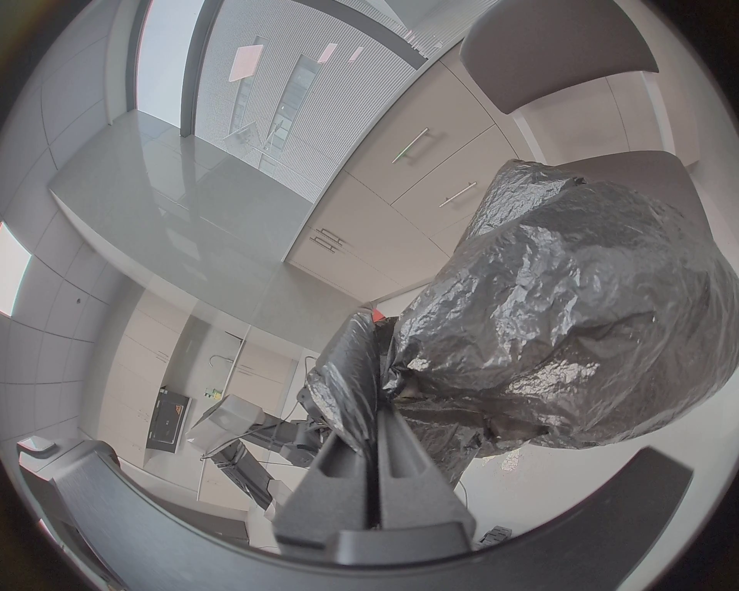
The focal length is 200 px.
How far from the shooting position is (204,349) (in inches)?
80.38

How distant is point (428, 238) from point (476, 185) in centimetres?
30.4

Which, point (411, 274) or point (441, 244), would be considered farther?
point (411, 274)

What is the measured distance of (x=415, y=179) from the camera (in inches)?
23.45

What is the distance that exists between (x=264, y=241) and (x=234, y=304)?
44.7 centimetres

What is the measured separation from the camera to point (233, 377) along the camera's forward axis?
194.3cm

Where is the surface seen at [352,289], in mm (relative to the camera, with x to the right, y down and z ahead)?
(-113, -44, 1368)

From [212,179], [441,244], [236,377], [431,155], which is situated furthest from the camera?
[236,377]

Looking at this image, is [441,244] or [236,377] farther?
[236,377]

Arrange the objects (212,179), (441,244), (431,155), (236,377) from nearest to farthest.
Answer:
1. (431,155)
2. (441,244)
3. (212,179)
4. (236,377)

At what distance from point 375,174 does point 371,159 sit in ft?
0.188

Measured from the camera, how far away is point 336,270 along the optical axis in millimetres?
1199

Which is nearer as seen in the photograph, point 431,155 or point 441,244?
point 431,155

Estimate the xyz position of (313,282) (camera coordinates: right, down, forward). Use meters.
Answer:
(-0.375, -0.092, 1.315)

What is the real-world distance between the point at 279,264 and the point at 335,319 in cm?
51.9

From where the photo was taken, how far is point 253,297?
3.475 ft

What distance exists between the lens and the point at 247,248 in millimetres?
1099

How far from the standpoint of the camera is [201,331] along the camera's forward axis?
81.58 inches

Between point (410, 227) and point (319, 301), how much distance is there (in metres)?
0.788

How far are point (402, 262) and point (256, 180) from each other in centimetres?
122.8

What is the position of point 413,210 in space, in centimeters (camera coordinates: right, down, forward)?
(16.9, -32.3, 71.2)

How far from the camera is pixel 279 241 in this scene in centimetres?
124.0

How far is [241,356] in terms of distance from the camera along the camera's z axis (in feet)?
6.774
